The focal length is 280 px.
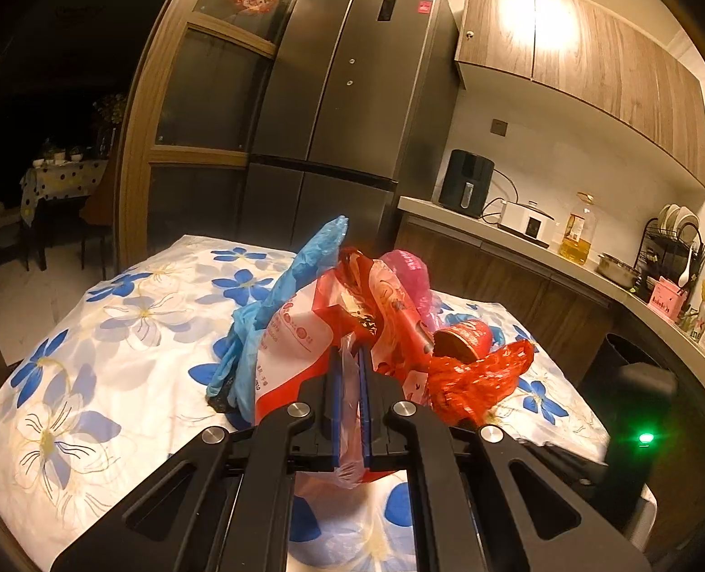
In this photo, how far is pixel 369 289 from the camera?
151 mm

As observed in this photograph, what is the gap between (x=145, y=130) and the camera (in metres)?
0.694

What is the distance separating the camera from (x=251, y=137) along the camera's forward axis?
3.782ft

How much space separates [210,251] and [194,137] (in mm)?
869

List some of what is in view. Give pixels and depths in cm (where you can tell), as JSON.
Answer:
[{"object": "grey fridge", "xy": [335, 127], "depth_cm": 93.2}, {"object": "black bin", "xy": [625, 354]}, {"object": "counter", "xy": [511, 236], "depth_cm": 86.6}, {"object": "oil bottle", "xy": [577, 231], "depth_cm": 98.6}, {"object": "red paper cup", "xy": [461, 342], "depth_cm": 25.5}, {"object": "air fryer", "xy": [466, 184], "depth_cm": 114.5}]

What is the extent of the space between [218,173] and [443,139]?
1160 millimetres

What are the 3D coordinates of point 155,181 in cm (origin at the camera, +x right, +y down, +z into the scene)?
(-77.8, -41.5, 84.9)

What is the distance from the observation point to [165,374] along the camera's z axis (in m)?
0.188

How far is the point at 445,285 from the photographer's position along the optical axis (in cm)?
103.9

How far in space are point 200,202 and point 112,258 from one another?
48.7cm

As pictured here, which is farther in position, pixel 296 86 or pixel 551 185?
pixel 551 185

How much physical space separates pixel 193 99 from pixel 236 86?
258 mm

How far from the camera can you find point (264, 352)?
13.4cm

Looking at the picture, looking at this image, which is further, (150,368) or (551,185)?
(551,185)

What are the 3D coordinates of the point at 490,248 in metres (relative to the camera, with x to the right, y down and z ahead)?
(0.501, -0.136, 0.925)

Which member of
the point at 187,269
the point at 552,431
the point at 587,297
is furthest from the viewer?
the point at 587,297

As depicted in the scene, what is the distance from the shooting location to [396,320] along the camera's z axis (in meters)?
0.134

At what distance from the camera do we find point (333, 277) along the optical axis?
155 millimetres
